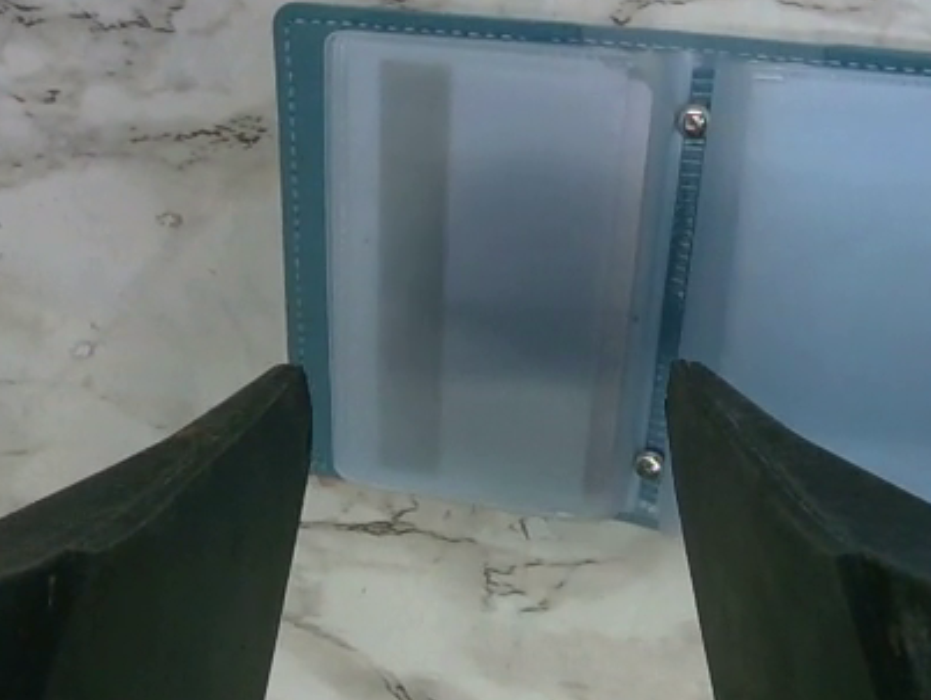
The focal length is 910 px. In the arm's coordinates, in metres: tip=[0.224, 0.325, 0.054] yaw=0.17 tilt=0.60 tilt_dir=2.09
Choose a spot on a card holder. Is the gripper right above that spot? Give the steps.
Card holder: pixel (540, 214)
Spot straight below the gripper: (527, 319)
Error right in the picture ≈ 0.003 m
Error up in the picture ≈ 0.021 m
Picture right, in the arm's axes = (cos(yaw), sin(yaw)) = (cos(0.17), sin(0.17)) = (0.986, 0.169)
Picture up, in the arm's axes = (-sin(yaw), cos(yaw)) = (-0.169, 0.986)
Move = error right × picture right + error up × picture up = 0.003 × (0.986, 0.169) + 0.021 × (-0.169, 0.986) = (-0.001, 0.021) m
Goal = tip + move = (0.224, 0.325) + (-0.001, 0.021) = (0.223, 0.346) m
Distance to move = √((-0.001)² + 0.021²) = 0.021 m
Lined up (within 0.02 m)? 0.021 ≥ 0.02, so no
